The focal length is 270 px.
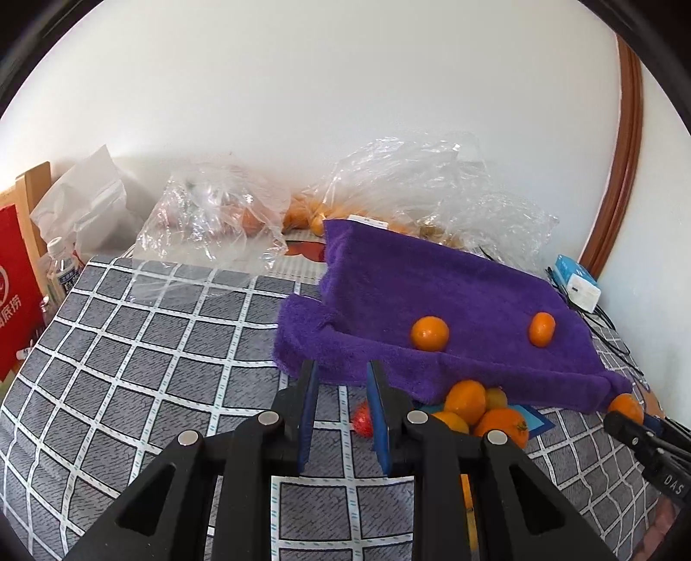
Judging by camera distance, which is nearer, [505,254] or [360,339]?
[360,339]

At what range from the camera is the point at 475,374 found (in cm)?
16.7

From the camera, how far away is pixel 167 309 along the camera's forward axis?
0.200 m

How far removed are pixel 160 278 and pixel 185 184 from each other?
0.140 metres

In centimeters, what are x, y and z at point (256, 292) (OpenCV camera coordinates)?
(-7.9, -0.5, 23.7)

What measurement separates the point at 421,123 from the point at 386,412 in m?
0.456

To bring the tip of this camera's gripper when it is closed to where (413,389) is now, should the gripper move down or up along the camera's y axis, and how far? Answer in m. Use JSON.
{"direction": "down", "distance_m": 0.029}

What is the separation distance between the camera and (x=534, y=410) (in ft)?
0.586

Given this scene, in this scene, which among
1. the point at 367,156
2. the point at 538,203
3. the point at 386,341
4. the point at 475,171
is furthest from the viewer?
the point at 538,203

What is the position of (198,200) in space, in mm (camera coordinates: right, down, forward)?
(-171, -116, 269)

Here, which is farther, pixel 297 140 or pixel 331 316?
pixel 297 140

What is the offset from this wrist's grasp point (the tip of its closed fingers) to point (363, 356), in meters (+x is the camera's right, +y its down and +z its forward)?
(0.014, 0.003, 0.035)

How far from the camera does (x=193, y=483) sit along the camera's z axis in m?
0.046

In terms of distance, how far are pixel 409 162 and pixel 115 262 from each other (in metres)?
0.420

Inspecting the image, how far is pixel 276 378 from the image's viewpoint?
0.168 m

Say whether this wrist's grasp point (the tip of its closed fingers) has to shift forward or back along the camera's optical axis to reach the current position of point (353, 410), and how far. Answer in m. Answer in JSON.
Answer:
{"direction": "forward", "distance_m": 0.036}

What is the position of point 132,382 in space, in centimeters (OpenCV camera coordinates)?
(-14.9, 6.0, 13.8)

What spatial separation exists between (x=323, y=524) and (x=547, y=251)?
2.226 ft

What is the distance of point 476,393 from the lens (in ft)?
0.512

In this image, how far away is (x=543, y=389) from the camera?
17.3 cm

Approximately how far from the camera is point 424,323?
20.6 cm

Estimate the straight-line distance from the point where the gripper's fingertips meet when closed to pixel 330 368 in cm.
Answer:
4.6

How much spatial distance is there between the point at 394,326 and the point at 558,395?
0.181m

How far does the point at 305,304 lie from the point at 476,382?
13.3 centimetres

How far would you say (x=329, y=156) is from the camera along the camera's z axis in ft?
1.312

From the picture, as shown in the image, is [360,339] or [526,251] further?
[526,251]

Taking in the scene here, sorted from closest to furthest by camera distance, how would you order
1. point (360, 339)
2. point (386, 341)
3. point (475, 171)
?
point (360, 339)
point (386, 341)
point (475, 171)
